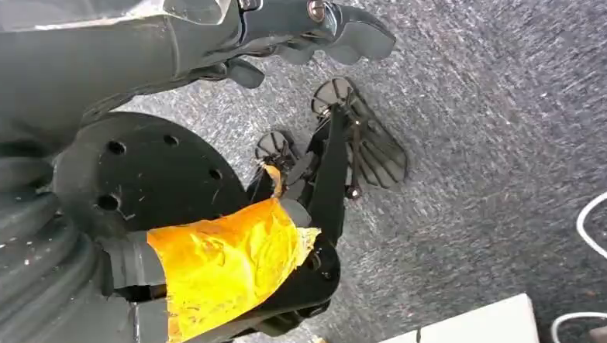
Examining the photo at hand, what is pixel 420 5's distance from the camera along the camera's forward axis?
54.8 centimetres

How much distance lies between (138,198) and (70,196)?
2.7 centimetres

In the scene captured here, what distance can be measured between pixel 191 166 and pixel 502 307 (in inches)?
23.98

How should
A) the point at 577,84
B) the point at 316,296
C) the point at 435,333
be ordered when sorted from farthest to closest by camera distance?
the point at 435,333
the point at 577,84
the point at 316,296

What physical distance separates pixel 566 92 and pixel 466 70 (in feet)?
0.47

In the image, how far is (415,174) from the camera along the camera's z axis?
60.9 centimetres

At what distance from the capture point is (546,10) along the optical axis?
0.48 m

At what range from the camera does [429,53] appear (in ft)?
1.82

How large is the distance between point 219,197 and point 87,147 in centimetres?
7.0

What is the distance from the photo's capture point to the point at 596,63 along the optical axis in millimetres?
470

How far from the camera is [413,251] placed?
0.64 m

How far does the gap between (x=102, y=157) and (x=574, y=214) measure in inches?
24.83

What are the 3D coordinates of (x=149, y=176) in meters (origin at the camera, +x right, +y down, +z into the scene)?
(-0.078, 0.003, 0.165)

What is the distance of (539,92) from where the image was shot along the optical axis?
0.50 m

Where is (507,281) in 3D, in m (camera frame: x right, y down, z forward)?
(0.354, 0.192, 0.577)

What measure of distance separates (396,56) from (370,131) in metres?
0.14

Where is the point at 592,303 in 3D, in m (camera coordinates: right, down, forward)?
(0.457, 0.210, 0.527)

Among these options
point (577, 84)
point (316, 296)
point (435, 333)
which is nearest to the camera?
point (316, 296)

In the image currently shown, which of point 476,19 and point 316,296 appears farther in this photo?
point 476,19

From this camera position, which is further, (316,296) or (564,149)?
(564,149)

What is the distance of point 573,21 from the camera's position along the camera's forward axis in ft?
1.55

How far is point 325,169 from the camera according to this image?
1.359 ft

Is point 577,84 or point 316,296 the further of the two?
point 577,84
